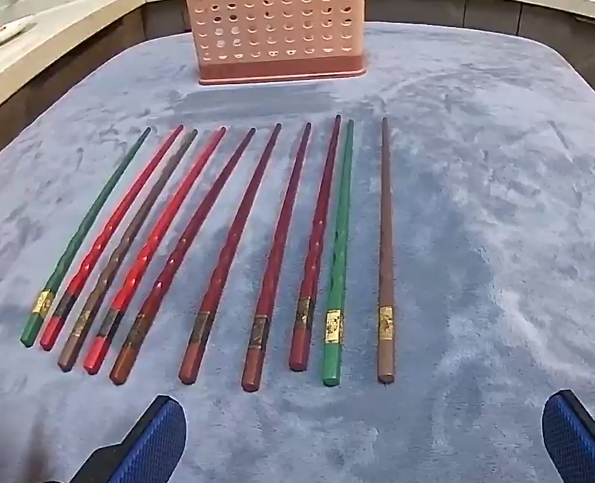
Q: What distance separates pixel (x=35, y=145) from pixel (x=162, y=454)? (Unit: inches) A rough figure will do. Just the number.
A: 18
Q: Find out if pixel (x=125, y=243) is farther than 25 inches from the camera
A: No
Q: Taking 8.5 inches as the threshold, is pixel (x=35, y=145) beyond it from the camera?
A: Yes
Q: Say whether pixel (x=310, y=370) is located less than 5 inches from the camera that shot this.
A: No
